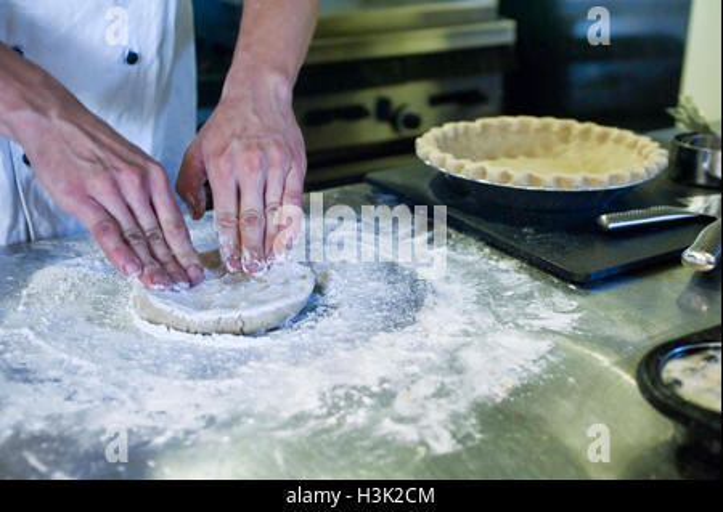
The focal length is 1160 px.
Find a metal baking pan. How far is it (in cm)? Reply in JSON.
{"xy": [537, 193], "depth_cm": 107.6}
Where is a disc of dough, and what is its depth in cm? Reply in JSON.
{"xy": [228, 299], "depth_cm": 96.3}
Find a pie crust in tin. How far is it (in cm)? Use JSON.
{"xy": [542, 154], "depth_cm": 124.0}
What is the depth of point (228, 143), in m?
1.02
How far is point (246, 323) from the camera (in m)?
0.94
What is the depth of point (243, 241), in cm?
99.5
